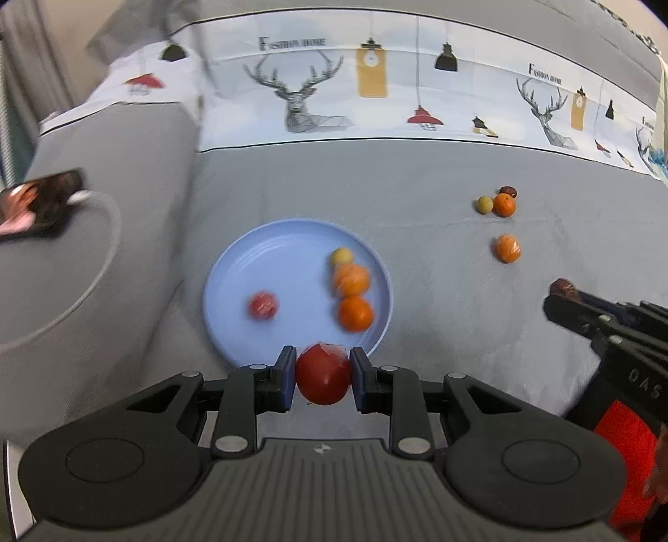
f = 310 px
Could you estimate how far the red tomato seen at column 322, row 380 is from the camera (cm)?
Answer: roughly 12.6 centimeters
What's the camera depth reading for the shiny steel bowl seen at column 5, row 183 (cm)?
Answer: no shiny steel bowl visible
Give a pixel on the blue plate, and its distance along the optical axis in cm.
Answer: column 234, row 284, 34.3 centimeters
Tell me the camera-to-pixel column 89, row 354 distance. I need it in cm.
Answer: roughly 18.0 centimeters
